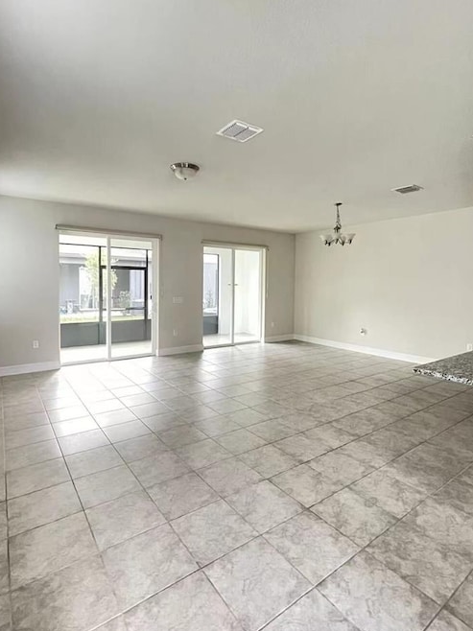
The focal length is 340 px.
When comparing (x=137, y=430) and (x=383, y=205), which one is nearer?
(x=137, y=430)

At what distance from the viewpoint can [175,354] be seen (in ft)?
23.2

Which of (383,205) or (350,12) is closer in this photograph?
(350,12)

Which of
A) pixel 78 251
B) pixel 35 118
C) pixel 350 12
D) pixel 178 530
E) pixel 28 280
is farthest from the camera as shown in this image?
pixel 78 251

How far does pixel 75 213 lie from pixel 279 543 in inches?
223

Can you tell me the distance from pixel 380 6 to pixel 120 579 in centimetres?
300

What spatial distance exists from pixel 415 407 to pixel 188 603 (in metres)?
3.54

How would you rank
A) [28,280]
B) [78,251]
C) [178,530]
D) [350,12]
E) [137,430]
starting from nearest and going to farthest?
[350,12], [178,530], [137,430], [28,280], [78,251]

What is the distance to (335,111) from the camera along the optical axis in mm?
2472

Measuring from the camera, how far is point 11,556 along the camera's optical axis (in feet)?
6.14

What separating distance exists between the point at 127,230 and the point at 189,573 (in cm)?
561

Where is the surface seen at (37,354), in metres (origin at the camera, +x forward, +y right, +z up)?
(5.61, -3.26, -0.63)

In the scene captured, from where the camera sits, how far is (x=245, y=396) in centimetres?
451

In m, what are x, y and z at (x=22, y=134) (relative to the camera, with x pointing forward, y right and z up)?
(2.94, -1.89, 1.60)

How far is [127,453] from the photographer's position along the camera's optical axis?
118 inches

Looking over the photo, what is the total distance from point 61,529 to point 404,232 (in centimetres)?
674

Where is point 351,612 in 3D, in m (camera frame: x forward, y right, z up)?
(1.59, 0.51, -1.32)

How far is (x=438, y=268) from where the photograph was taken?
6.02 m

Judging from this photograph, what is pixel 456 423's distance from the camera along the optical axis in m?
3.73

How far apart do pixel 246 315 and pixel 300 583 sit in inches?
313

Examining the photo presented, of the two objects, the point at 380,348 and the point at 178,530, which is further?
the point at 380,348

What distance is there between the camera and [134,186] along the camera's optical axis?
177 inches

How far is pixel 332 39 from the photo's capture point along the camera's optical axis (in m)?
1.72
